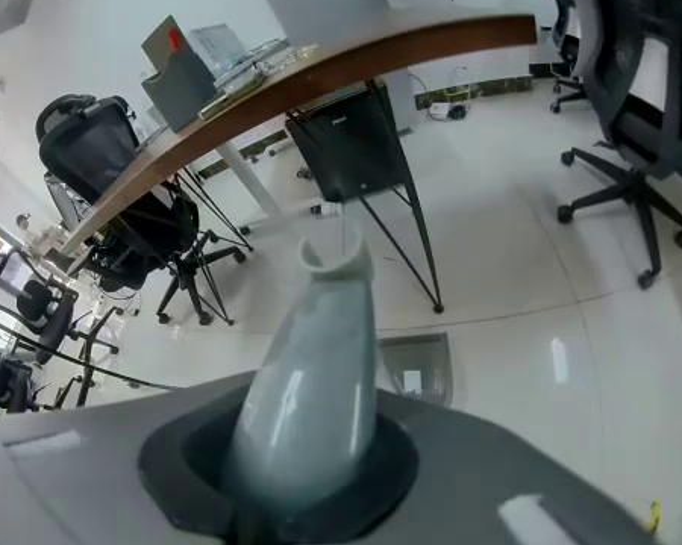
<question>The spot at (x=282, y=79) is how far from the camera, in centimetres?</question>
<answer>Its depth is about 14.8 centimetres.</answer>
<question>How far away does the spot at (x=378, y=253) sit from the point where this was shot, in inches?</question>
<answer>The spot at (x=378, y=253) sits about 37.6 inches away.</answer>
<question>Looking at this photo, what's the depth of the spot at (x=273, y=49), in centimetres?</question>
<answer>I'd estimate 82.0 centimetres.</answer>
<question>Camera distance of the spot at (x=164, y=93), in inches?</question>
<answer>8.1 inches.</answer>
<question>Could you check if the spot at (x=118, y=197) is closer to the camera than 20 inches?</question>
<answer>Yes.</answer>
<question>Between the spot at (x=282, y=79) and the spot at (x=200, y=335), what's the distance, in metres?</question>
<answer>My estimate is 1.175 metres.</answer>
